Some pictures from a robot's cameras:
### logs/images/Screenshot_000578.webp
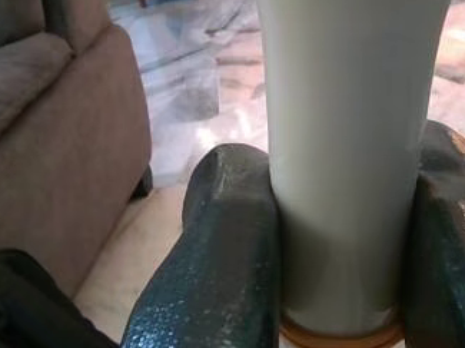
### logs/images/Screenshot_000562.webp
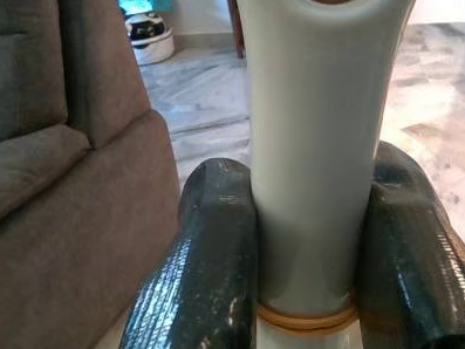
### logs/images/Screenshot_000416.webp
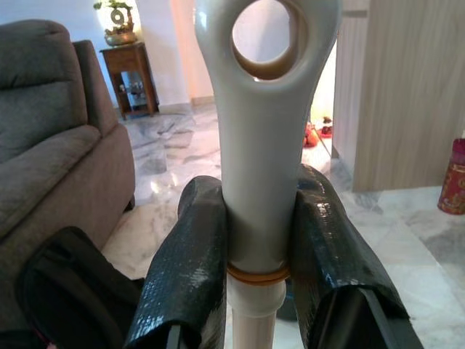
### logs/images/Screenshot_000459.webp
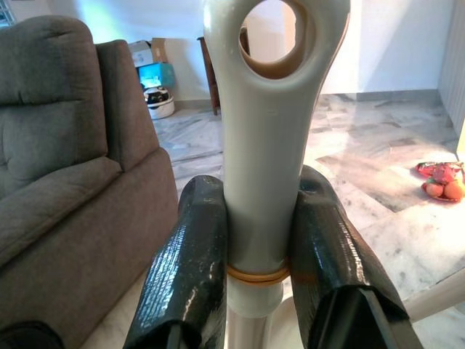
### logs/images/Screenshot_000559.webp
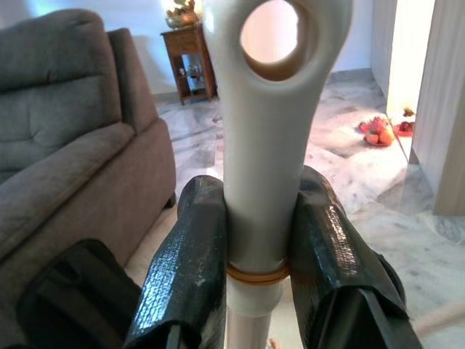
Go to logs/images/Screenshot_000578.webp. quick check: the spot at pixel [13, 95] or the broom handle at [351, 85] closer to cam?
the broom handle at [351, 85]
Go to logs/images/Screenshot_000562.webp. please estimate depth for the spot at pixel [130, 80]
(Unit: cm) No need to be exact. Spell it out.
ninety-nine centimetres
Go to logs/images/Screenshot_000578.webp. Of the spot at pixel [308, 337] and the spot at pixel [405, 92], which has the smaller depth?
the spot at pixel [405, 92]
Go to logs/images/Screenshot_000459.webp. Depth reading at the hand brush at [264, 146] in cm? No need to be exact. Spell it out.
seven centimetres
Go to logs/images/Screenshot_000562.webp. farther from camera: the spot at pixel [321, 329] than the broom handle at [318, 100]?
yes
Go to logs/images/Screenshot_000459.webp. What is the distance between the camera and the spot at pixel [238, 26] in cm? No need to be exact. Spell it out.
six centimetres
